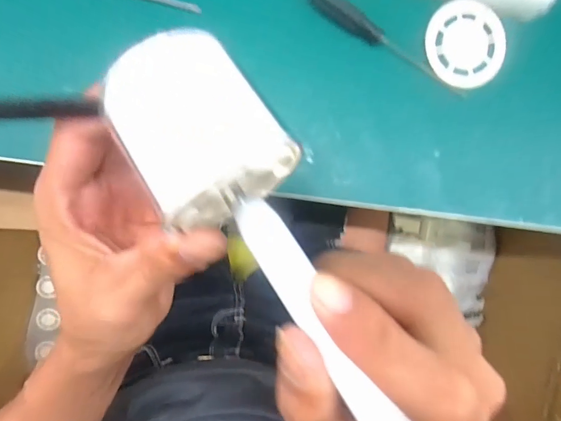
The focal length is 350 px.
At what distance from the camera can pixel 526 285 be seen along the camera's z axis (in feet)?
2.252

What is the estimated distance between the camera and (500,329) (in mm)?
753

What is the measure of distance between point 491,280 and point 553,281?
0.153 m

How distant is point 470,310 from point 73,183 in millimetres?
900

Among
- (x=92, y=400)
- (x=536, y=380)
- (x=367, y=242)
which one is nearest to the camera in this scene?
(x=92, y=400)

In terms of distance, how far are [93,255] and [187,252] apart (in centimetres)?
5.7

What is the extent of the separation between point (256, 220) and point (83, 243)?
0.090 m

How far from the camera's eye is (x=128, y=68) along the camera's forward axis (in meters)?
0.118

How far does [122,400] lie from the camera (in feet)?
1.167

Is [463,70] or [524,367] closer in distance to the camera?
[463,70]

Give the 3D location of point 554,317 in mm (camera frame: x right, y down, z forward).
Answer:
(509, 197, 629)

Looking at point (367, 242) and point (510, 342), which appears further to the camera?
point (510, 342)

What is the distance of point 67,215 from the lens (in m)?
0.158

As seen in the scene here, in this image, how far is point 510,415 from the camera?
28.19 inches

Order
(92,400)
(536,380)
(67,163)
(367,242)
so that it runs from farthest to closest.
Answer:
(536,380) > (367,242) > (92,400) > (67,163)

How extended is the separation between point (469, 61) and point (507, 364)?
0.755 m

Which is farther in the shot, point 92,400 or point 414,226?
point 414,226

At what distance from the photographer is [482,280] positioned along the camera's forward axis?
0.801 m

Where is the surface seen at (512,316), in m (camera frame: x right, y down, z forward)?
(0.490, 0.223, 0.720)

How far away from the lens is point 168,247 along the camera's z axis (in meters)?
0.134

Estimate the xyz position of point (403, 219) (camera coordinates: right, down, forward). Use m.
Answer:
(0.274, 0.021, 0.761)

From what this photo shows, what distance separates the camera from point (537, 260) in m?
0.660

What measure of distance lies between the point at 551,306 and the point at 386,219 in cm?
40.0
